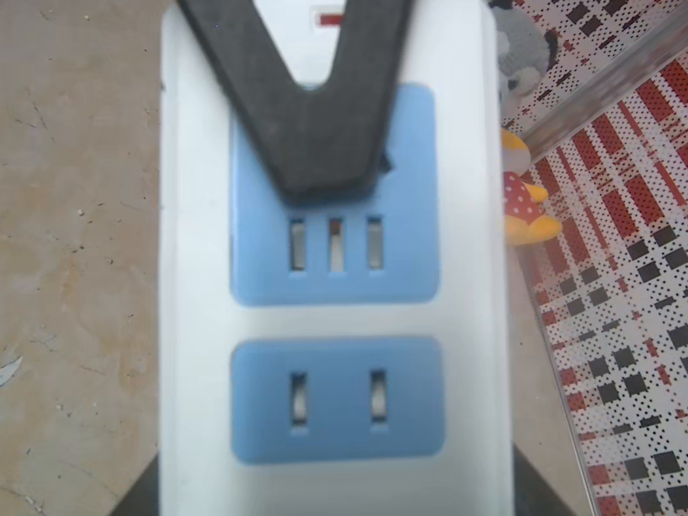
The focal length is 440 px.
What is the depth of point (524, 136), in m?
0.743
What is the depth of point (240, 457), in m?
0.065
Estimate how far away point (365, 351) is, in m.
0.068
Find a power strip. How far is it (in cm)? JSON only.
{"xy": [338, 503], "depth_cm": 6.5}
